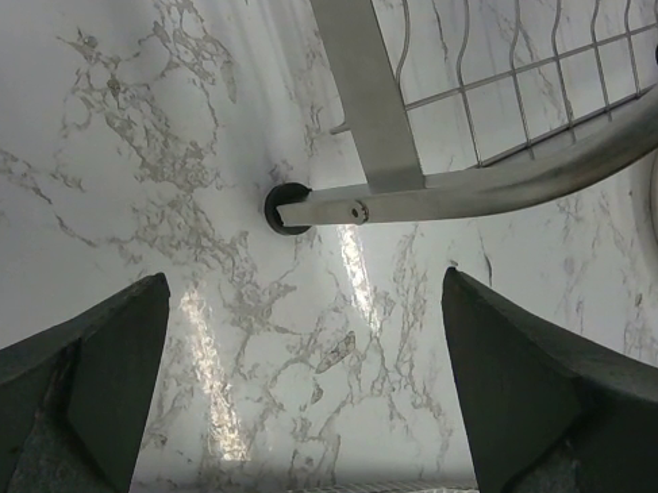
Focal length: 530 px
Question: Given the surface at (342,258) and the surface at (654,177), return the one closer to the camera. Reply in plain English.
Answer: The surface at (342,258), I think.

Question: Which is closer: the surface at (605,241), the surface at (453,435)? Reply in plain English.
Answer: Pretty sure it's the surface at (453,435).

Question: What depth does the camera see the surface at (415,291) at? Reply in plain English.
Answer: I'd say 28.4 cm.

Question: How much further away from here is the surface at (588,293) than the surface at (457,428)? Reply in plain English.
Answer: About 7.3 cm.

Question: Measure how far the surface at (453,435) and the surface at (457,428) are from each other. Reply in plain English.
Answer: Estimated: 0.4 cm.

